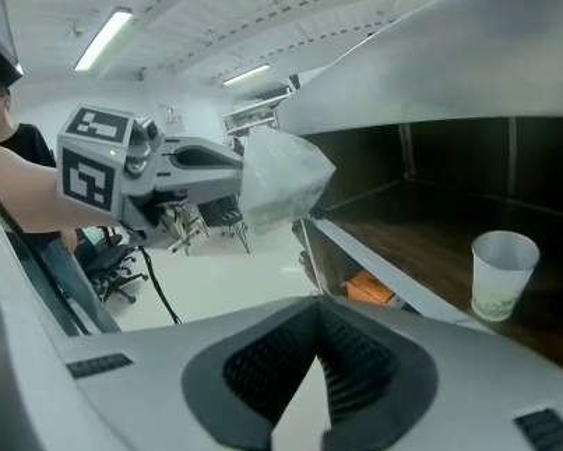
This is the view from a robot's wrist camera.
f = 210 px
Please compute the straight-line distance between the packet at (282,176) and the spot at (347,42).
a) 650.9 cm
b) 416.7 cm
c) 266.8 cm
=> b
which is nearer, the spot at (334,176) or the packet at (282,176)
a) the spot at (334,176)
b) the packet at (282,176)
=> b
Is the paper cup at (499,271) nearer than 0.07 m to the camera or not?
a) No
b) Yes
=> a
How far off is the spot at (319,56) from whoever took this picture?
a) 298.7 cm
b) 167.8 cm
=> a
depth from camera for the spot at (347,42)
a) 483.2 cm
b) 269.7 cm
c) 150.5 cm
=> b
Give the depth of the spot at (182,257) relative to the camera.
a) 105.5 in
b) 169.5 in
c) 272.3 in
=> a
